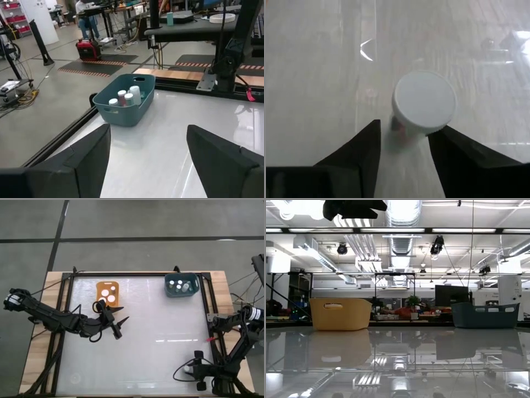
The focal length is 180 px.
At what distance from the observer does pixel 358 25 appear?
17.6cm

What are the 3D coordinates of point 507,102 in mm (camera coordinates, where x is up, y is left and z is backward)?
(-3, -92, -155)

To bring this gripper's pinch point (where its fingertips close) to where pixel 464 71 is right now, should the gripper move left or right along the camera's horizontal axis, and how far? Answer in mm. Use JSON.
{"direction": "right", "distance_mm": 54}

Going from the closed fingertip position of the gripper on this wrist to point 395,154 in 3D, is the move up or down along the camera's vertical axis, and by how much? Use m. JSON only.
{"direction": "down", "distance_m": 0.021}

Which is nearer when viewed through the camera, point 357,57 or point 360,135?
point 360,135

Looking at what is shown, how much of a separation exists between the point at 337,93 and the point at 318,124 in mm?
28

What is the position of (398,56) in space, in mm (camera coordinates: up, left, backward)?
(38, -1, -164)

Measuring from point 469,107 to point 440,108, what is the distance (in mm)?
82

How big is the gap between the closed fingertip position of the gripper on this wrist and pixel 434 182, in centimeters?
4.3

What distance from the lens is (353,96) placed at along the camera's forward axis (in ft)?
0.465

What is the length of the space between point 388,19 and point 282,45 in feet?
0.340

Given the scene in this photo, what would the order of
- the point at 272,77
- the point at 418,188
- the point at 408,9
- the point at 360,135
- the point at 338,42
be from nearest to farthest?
the point at 360,135 < the point at 418,188 < the point at 272,77 < the point at 338,42 < the point at 408,9

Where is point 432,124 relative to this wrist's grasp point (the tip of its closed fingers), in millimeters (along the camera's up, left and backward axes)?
(8, -7, 38)

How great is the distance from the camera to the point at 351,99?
141 mm

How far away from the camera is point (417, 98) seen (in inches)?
2.98

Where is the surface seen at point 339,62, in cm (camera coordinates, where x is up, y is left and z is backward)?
(3.1, 5.1, -15.5)

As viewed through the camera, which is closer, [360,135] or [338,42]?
[360,135]

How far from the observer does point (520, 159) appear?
13.3 cm

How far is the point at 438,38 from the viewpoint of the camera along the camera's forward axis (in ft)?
0.590

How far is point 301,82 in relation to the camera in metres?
0.142

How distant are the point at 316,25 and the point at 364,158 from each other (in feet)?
0.518

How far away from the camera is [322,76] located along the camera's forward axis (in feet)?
0.482

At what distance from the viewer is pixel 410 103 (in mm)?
74

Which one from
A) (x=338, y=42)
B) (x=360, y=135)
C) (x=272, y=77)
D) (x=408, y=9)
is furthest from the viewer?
(x=408, y=9)

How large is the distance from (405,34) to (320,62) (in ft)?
0.278

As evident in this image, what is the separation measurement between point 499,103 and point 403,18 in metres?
0.124
